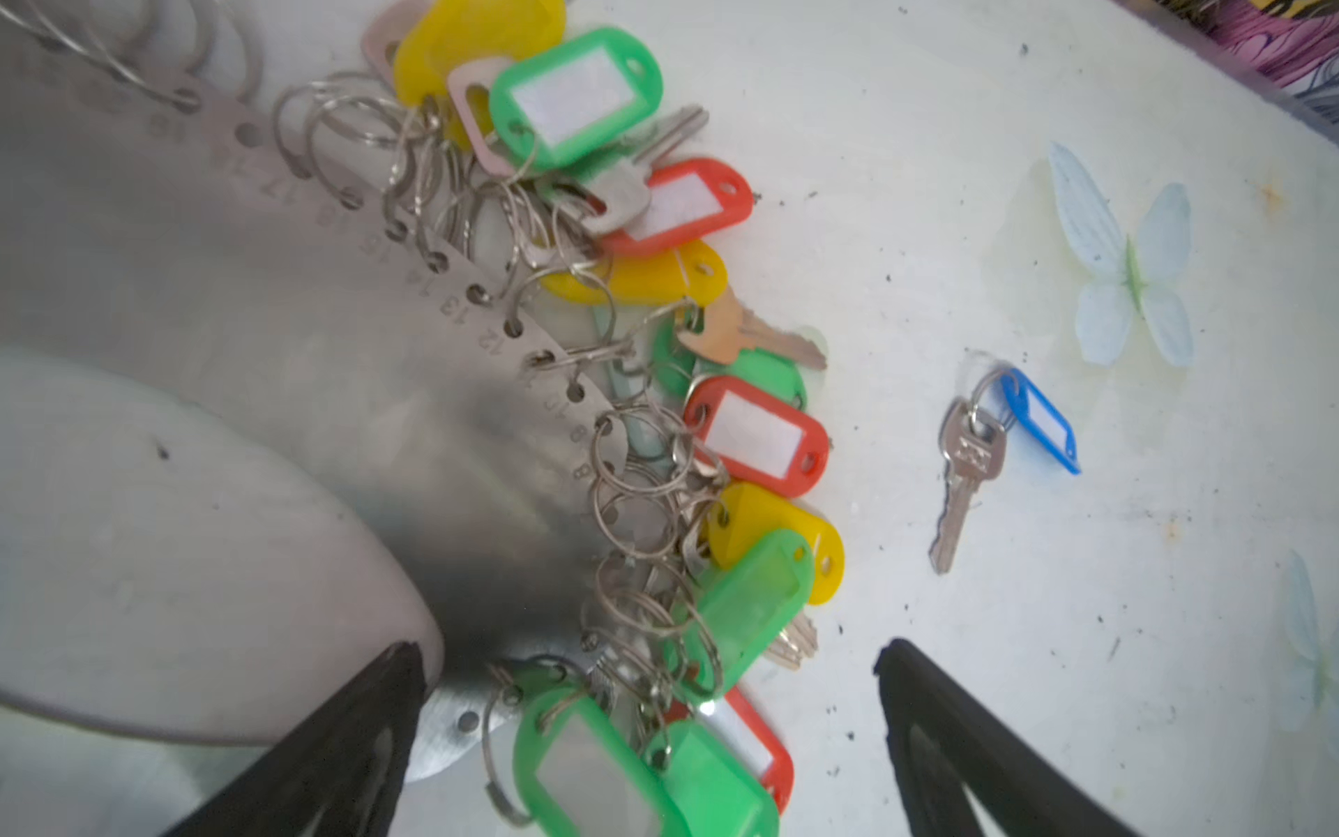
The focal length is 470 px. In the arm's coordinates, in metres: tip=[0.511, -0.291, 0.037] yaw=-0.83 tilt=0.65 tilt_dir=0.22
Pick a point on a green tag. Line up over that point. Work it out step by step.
Green tag: at (588, 88)
Going straight down, the gripper lands at: (616, 634)
Gap right in the image ≈ -0.010 m
Gap up in the image ≈ 0.122 m
Image right, in the arm's axes = (cos(yaw), sin(yaw)) = (cos(-0.83), sin(-0.83)) = (0.675, -0.738)
Image up, in the arm's axes = (-sin(yaw), cos(yaw)) = (0.738, 0.675)
Move = gap right · image right + gap up · image up = -0.010 · (0.675, -0.738) + 0.122 · (0.738, 0.675) = (0.083, 0.090) m
Target = tip + move = (0.511, -0.291) + (0.083, 0.090) = (0.594, -0.201) m
Distance to move = √(0.083² + 0.090²) = 0.122 m
Lined up before moving (within 0.02 m)? 0.122 ≥ 0.02, so no
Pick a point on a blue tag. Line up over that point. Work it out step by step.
Blue tag: at (1043, 423)
Going straight down, the gripper lands at: (616, 634)
Gap right in the image ≈ 0.158 m
Gap up in the image ≈ 0.050 m
Image right, in the arm's axes = (cos(yaw), sin(yaw)) = (cos(-0.83), sin(-0.83)) = (0.675, -0.738)
Image up, in the arm's axes = (-sin(yaw), cos(yaw)) = (0.738, 0.675)
Move = gap right · image right + gap up · image up = 0.158 · (0.675, -0.738) + 0.050 · (0.738, 0.675) = (0.144, -0.083) m
Target = tip + move = (0.511, -0.291) + (0.144, -0.083) = (0.655, -0.374) m
Distance to move = √(0.144² + (-0.083)²) = 0.166 m
Lined up before moving (within 0.02 m)? 0.166 ≥ 0.02, so no
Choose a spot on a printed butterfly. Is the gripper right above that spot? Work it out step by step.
Printed butterfly: at (1137, 268)
Going straight down, the gripper lands at: (616, 634)
Gap right in the image ≈ 0.234 m
Gap up in the image ≈ 0.114 m
Image right, in the arm's axes = (cos(yaw), sin(yaw)) = (cos(-0.83), sin(-0.83)) = (0.675, -0.738)
Image up, in the arm's axes = (-sin(yaw), cos(yaw)) = (0.738, 0.675)
Move = gap right · image right + gap up · image up = 0.234 · (0.675, -0.738) + 0.114 · (0.738, 0.675) = (0.242, -0.096) m
Target = tip + move = (0.511, -0.291) + (0.242, -0.096) = (0.753, -0.387) m
Distance to move = √(0.242² + (-0.096)²) = 0.260 m
Lined up (within 0.02 m)? 0.260 ≥ 0.02, so no
